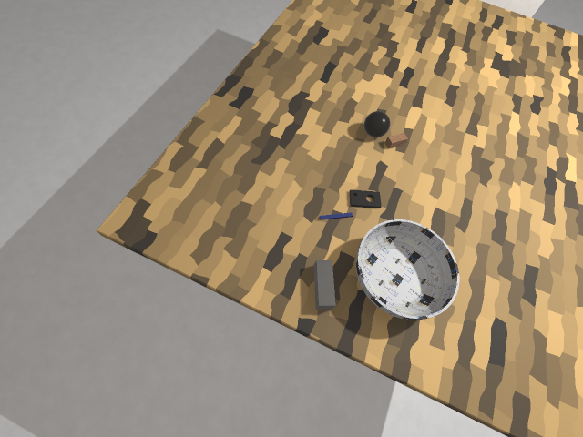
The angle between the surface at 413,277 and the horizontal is 0°.
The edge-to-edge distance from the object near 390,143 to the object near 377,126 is 1.0cm.
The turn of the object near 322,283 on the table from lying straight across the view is 89°.
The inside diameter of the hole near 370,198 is 2.1cm.
